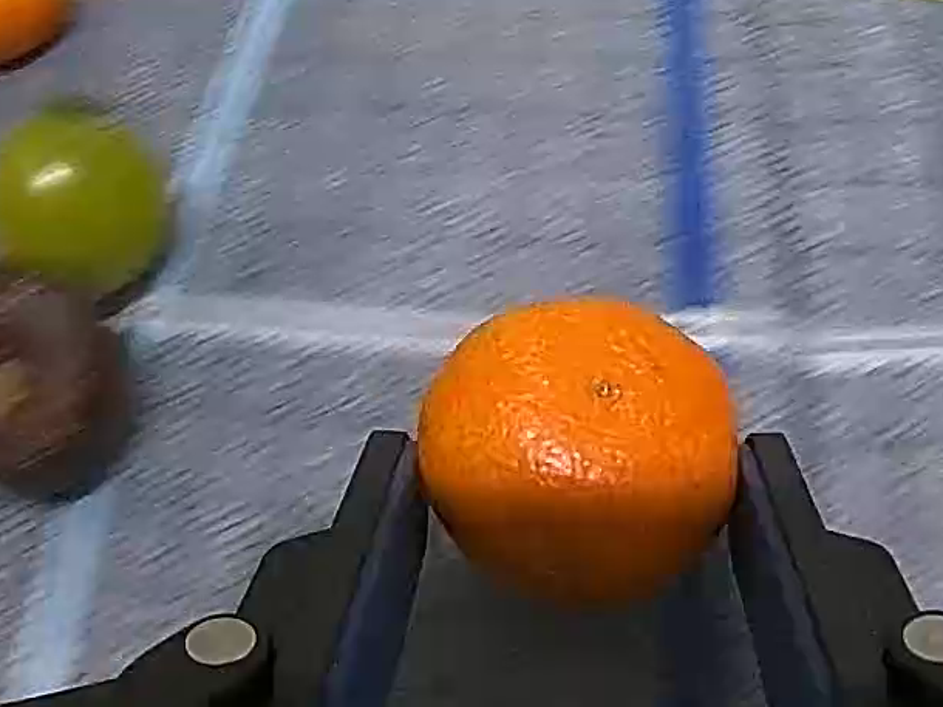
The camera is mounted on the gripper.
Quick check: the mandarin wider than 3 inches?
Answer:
no
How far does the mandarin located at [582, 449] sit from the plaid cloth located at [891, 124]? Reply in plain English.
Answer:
approx 5.0 inches
